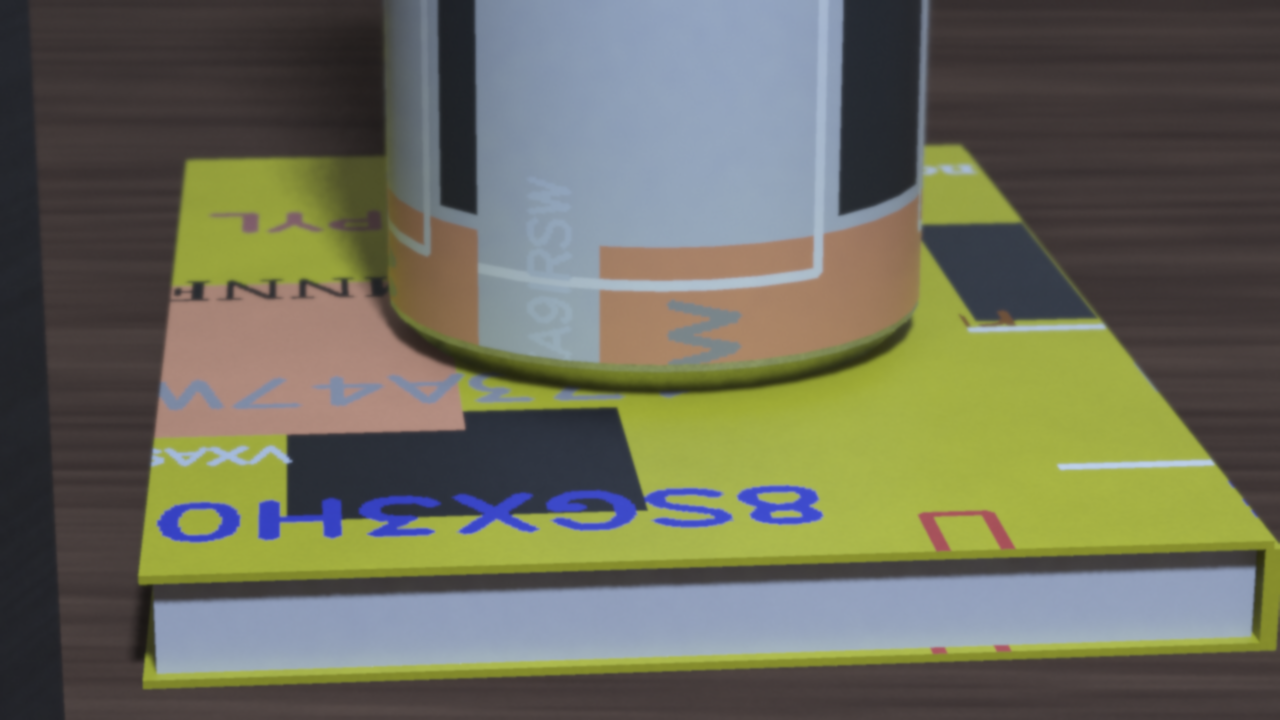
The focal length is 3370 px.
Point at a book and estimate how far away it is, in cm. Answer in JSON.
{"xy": [659, 504], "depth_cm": 40.0}
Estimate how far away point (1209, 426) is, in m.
0.472
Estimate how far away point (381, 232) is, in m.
0.516
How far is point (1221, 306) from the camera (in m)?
0.529
